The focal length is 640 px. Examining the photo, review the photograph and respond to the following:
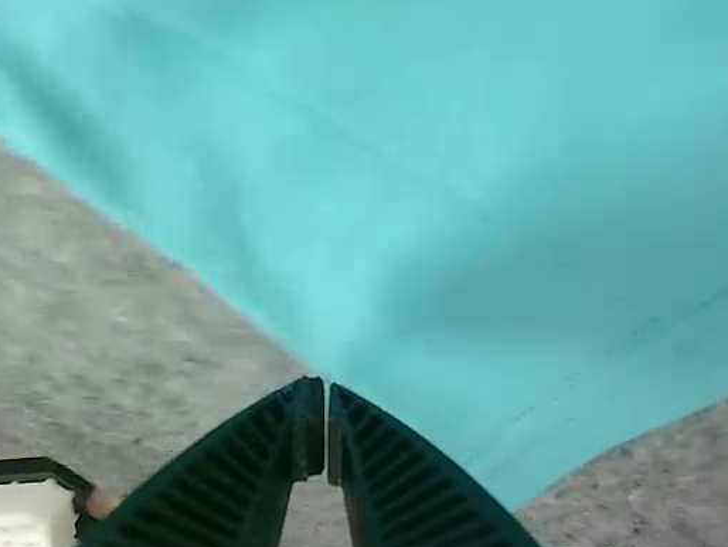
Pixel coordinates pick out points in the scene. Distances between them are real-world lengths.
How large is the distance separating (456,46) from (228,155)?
0.173 feet

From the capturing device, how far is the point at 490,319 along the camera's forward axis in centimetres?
15.2

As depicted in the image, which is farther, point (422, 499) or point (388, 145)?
point (388, 145)

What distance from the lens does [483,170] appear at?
13.1cm

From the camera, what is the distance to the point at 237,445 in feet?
0.352

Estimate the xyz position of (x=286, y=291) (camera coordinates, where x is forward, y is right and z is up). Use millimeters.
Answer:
(157, -19, -4)

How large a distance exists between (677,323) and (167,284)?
0.122 meters

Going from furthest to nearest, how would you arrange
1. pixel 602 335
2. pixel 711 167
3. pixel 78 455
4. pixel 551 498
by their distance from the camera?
pixel 78 455 → pixel 551 498 → pixel 602 335 → pixel 711 167

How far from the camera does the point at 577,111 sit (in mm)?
121

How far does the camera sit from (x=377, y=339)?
0.529ft

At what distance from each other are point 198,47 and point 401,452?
8.6 centimetres

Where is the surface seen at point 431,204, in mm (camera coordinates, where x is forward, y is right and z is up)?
(137, 14, 15)

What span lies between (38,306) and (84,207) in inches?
1.56

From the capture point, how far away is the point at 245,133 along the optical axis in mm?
135

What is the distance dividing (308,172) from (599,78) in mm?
60

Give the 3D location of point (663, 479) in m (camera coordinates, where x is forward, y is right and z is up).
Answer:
(0.172, 0.081, -0.056)

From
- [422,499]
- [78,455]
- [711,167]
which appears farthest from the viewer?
[78,455]

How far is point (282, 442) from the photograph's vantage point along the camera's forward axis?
0.111 metres

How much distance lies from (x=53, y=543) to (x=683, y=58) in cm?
23.6

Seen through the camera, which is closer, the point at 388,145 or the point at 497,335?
the point at 388,145

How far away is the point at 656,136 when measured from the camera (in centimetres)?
12.1

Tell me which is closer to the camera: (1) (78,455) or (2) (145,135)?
(2) (145,135)

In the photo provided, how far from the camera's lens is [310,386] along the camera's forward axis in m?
0.128
